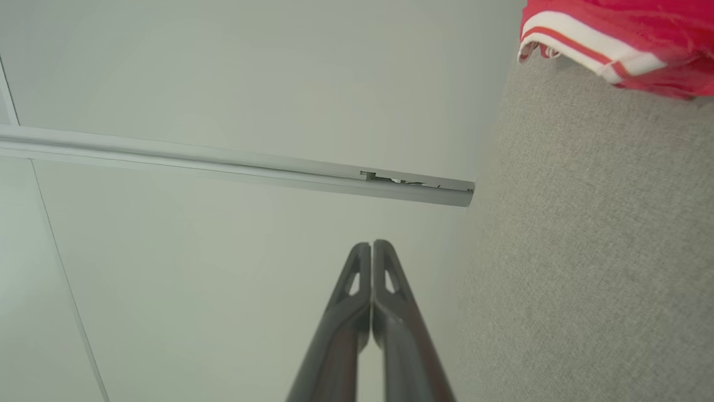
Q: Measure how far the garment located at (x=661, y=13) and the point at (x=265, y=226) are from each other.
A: roughly 76.5 centimeters
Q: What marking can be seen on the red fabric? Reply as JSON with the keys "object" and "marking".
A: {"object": "red fabric", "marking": "white band with a thin red stripe"}
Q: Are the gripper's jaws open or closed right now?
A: Closed, or very nearly
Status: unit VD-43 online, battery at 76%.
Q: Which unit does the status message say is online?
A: The unit online is VD-43.
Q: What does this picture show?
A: A gripper points toward a grey textured surface with a folded red and white cloth on it, next to pale panels crossed by a long light-coloured rail.
